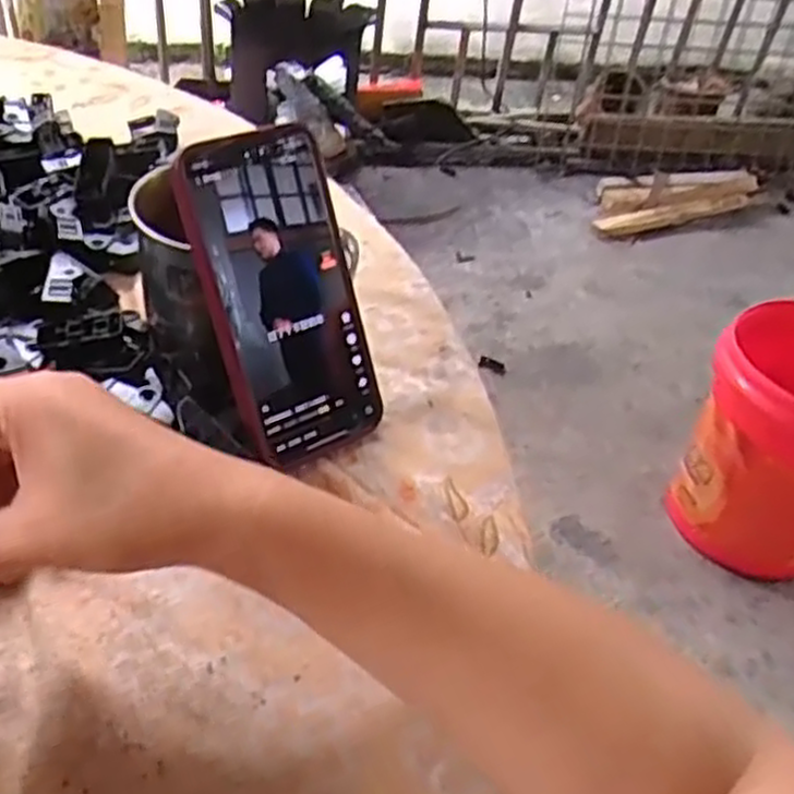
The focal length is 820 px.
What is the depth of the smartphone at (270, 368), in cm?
40.4
